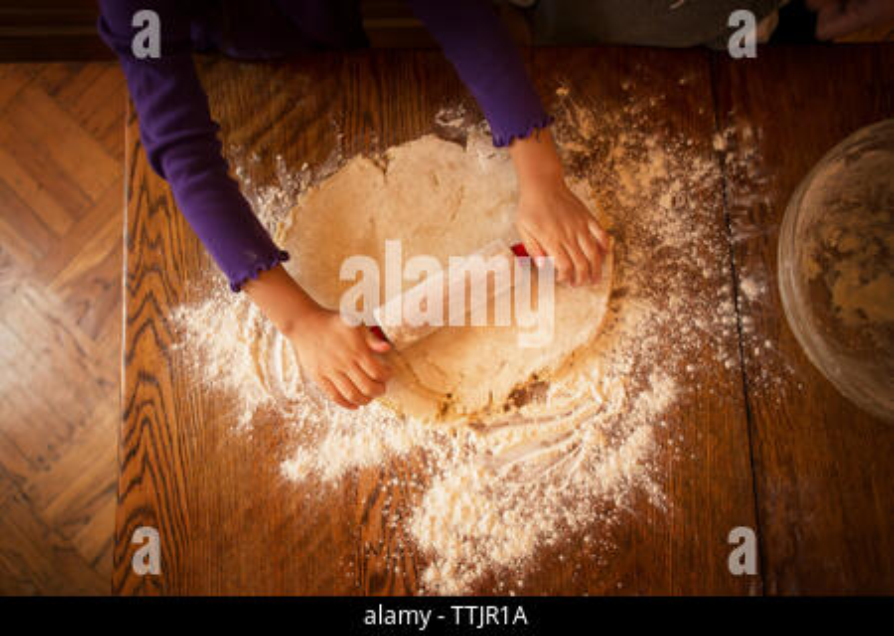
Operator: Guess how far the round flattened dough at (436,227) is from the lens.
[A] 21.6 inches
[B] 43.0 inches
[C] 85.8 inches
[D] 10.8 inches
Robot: A
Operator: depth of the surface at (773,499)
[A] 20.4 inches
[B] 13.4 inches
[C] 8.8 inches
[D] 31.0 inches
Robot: A
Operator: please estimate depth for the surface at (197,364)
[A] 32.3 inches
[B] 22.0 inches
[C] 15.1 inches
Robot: B
